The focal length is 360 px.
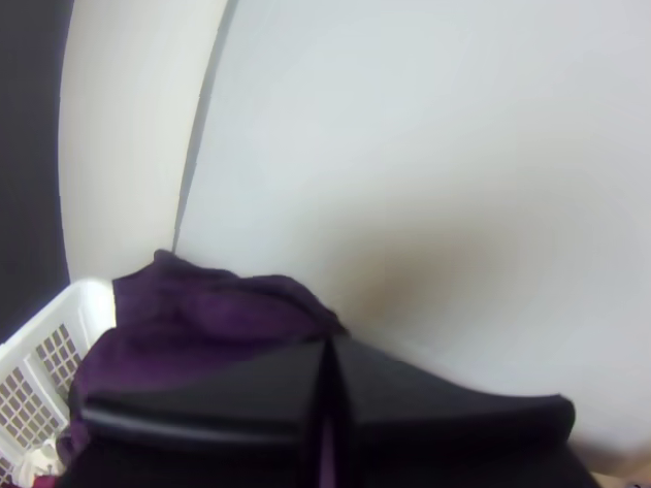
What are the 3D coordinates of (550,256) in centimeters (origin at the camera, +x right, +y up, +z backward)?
(43.1, -2.2, -58.5)

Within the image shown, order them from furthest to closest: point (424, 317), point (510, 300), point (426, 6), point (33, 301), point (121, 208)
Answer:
point (33, 301)
point (121, 208)
point (424, 317)
point (510, 300)
point (426, 6)

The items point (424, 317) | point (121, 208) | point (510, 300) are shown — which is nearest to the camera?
point (510, 300)

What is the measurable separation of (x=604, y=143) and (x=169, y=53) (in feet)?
2.920

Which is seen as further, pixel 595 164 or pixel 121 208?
pixel 121 208

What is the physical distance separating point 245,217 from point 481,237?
1.620ft

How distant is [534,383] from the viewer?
0.709 metres

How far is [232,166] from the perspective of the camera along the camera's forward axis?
72.7cm

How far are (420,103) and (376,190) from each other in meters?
0.181

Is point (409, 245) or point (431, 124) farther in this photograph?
point (409, 245)

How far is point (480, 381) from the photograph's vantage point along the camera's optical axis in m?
0.755

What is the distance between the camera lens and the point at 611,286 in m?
0.558

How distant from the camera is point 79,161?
88.7 centimetres

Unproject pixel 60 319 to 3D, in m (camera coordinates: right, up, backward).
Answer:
(-0.467, -0.130, -0.489)

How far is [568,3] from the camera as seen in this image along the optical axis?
1.274 feet

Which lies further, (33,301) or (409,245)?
(33,301)

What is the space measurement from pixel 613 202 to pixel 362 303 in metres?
0.567

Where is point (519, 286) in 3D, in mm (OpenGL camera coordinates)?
(386, -83, -631)

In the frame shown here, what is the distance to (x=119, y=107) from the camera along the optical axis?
756 mm

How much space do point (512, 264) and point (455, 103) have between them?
32.0 centimetres

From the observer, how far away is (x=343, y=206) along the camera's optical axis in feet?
2.252

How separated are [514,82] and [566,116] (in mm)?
111

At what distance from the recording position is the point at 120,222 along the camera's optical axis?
36.44 inches
